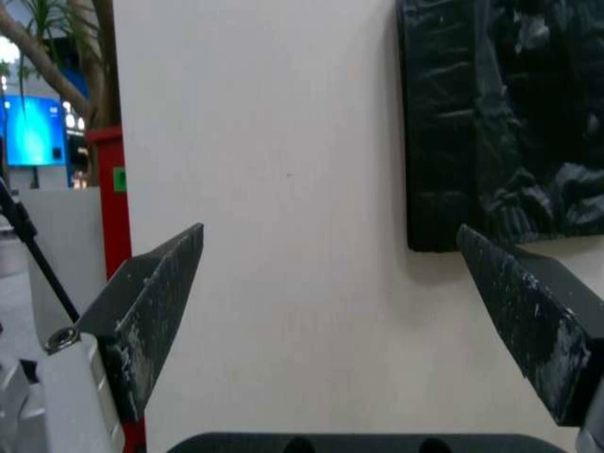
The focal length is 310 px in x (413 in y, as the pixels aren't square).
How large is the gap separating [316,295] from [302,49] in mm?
284

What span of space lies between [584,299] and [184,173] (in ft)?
1.672

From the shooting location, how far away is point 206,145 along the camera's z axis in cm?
49.3

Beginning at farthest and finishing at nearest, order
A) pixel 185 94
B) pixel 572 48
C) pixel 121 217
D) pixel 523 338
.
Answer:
pixel 121 217
pixel 185 94
pixel 572 48
pixel 523 338

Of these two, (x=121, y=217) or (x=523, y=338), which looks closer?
(x=523, y=338)

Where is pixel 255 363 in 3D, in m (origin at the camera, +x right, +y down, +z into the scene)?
(-0.080, 0.175, 0.525)

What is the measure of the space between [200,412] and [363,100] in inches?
19.17

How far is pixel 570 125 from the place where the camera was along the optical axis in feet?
1.289

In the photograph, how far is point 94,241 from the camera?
2.496ft

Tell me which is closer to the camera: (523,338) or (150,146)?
(523,338)

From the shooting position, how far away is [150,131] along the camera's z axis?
0.506m

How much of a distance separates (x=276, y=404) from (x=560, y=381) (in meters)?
0.507

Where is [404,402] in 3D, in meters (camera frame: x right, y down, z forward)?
(0.167, 0.214, 0.496)

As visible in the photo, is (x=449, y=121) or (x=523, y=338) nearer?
(x=523, y=338)

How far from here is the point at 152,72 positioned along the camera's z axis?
1.618ft

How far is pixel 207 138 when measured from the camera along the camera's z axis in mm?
492

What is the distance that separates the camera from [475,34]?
1.273ft

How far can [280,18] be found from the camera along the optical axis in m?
0.454

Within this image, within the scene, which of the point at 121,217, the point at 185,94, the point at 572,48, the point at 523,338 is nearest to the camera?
the point at 523,338

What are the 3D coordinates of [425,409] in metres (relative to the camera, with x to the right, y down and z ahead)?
(0.199, 0.222, 0.492)

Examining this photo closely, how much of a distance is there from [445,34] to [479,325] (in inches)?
12.62

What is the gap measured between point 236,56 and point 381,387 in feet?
1.497

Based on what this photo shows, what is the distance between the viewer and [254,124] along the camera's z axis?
1.568 ft
